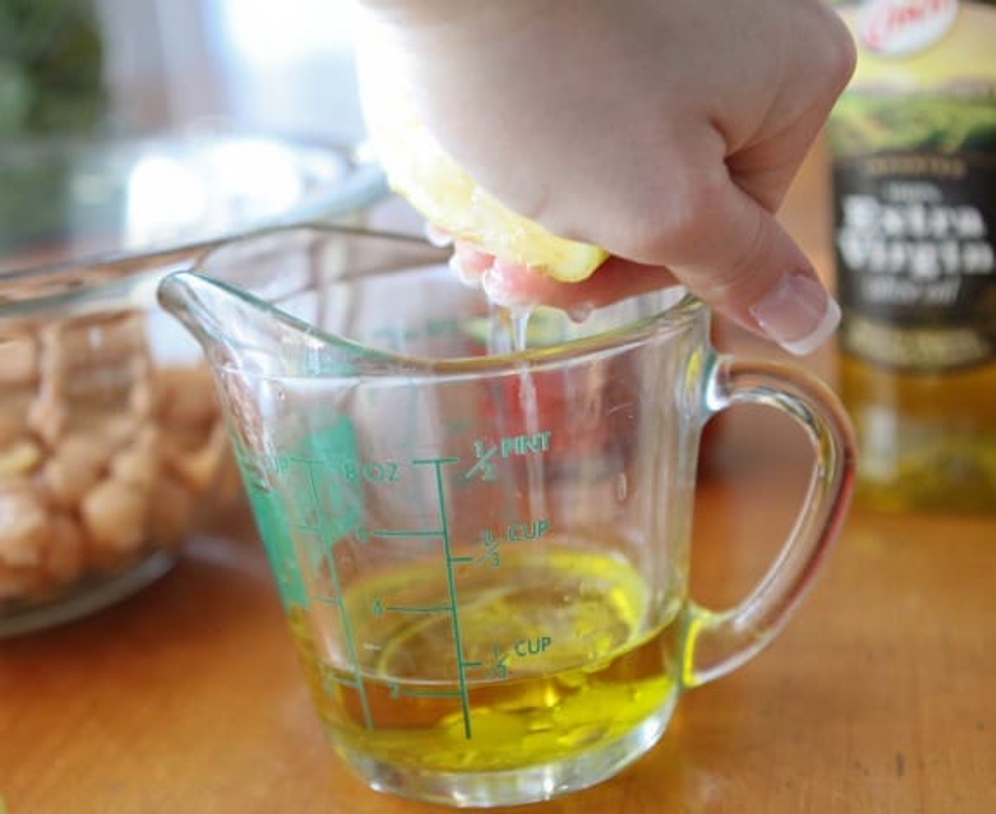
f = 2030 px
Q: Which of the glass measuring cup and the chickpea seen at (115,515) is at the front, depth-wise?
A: It looks like the glass measuring cup is nearer.
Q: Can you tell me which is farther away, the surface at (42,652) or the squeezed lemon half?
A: The surface at (42,652) is farther.
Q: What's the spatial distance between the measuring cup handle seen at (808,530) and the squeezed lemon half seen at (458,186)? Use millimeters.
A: ~101 millimeters
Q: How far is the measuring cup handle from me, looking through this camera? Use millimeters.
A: The depth is 389 millimeters.
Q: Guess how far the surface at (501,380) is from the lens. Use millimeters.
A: I'd estimate 353 millimeters.
